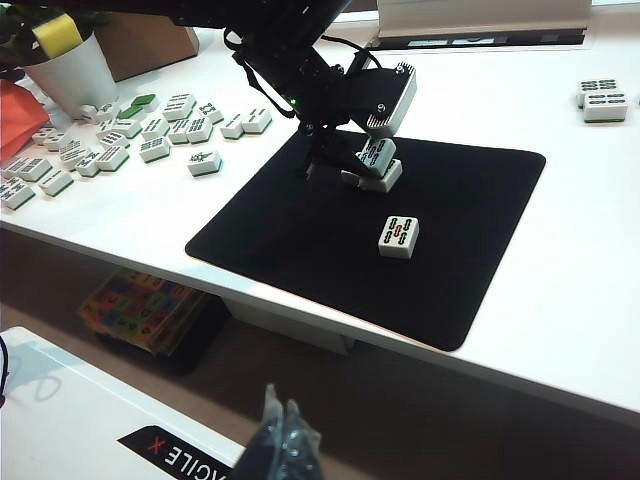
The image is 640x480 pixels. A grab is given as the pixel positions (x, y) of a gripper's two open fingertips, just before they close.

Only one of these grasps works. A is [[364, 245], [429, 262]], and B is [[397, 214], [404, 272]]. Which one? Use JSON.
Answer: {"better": "A", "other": "blocked"}

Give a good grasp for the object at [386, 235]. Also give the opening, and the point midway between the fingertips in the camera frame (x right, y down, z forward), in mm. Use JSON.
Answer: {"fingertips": [[375, 250], [420, 251]], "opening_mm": 48, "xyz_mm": [76, 13, 481]}

